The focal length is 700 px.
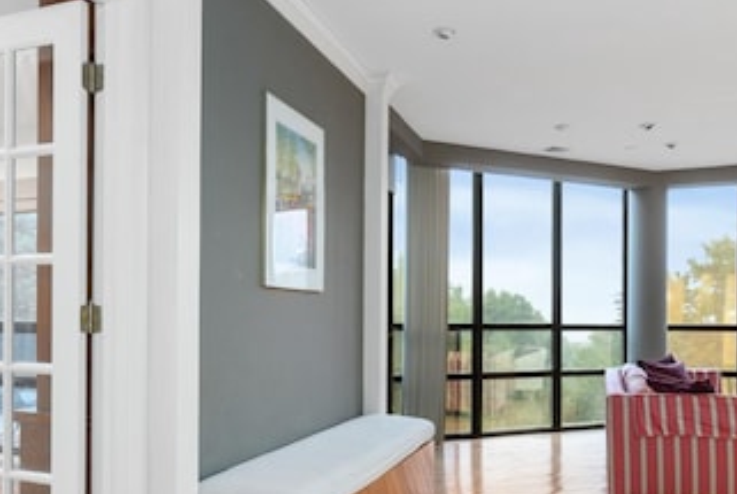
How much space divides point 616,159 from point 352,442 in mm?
4747

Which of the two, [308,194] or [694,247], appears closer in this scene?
[308,194]

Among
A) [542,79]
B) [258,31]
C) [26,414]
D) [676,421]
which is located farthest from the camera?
[542,79]

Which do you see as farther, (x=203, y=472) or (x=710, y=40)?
(x=710, y=40)

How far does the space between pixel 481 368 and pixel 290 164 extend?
391 centimetres

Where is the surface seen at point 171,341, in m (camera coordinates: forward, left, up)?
(2.17, 0.63, -0.30)

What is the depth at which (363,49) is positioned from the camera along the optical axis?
13.5 ft

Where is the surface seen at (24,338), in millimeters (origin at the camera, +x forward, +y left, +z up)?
(2145, 1105, -294)

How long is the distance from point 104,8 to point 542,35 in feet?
8.33

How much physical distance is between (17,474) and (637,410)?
3.34 metres

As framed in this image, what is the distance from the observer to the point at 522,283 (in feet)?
22.9

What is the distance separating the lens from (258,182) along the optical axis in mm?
3008

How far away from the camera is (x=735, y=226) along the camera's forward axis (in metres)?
7.46

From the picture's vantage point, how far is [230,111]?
2.81 metres

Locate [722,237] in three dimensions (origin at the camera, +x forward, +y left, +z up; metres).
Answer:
(7.49, -3.55, 0.05)

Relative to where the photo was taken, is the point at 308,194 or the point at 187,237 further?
the point at 308,194

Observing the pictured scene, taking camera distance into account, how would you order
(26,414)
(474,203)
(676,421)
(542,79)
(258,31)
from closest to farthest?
(26,414)
(258,31)
(676,421)
(542,79)
(474,203)

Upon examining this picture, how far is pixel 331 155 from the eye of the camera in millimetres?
3949

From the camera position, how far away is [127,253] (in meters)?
2.13

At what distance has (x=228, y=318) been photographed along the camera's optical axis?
8.91 feet

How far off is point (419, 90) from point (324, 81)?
118 centimetres

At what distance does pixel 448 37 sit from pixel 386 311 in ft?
5.48

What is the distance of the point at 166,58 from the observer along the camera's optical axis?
2.28 metres
